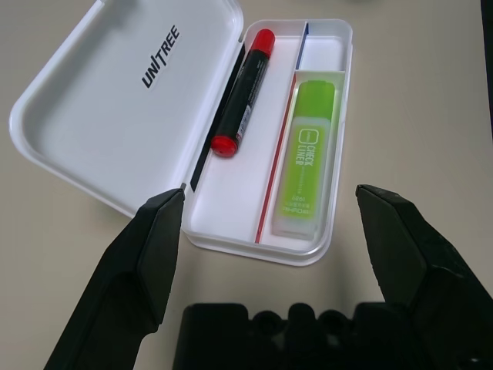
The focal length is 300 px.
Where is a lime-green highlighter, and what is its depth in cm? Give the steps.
Position in the image: (296, 208)
Edges: (285, 155), (325, 161)
Apparent span = sqrt((325 - 285)^2 + (161 - 155)^2) = 40 px
Physical span: about 2.4 cm
Depth = focal length * physical span / apparent span = 300 * 2.4 / 40 = 18.0 cm
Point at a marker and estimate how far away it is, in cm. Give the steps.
Position in the image: (232, 127)
Edges: (232, 88), (256, 97)
Apparent span = sqrt((256 - 232)^2 + (97 - 88)^2) = 26 px
Physical span: about 1.8 cm
Depth = focal length * physical span / apparent span = 300 * 1.8 / 26 = 20.8 cm
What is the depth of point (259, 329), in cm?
6.1
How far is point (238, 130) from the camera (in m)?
0.202
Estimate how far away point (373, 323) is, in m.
0.060
